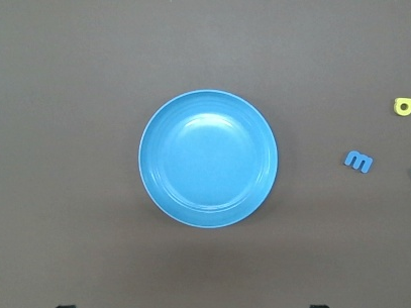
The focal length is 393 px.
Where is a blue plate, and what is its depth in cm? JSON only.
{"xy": [208, 158], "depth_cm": 57.2}
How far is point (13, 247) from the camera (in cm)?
60.9
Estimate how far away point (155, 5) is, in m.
0.556
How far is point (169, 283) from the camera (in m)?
0.607
